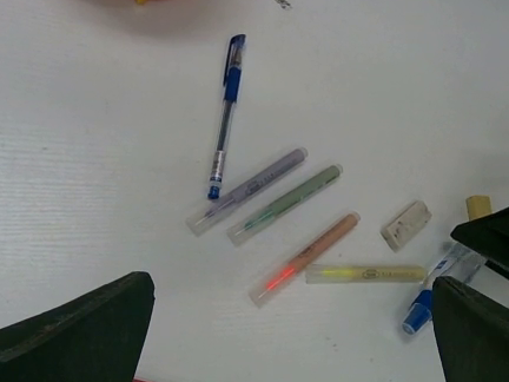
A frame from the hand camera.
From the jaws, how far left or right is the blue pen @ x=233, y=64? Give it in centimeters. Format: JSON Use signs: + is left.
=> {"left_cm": 5.6}
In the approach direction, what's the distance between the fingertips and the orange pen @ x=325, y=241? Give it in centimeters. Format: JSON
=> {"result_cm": 14.9}
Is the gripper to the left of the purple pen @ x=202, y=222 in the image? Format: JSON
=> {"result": false}
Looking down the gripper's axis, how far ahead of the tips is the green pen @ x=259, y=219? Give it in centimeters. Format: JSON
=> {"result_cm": 15.0}
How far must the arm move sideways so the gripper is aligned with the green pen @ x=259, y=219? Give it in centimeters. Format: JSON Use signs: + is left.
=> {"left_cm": 3.1}
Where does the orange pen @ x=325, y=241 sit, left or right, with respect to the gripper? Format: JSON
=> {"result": "right"}
